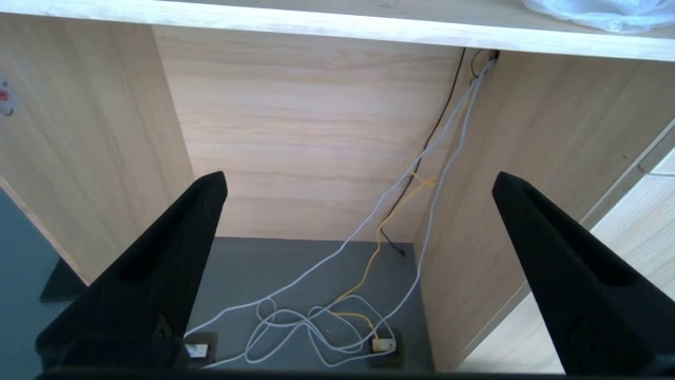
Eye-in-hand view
pixel (236,212) distance to camera (centimetres) = 121.9
estimated 3D distance, pixel (140,215) to pixel (236,212) (centimetres) = 45.0
pixel (272,97)–pixel (399,289) distance (centimetres) = 75.0
depth reading for pixel (422,94) (centimetres) = 90.7
point-to-point distance pixel (601,80)–pixel (232,50) (centimetres) = 71.5
pixel (601,80) camera distance (centimetres) = 50.8
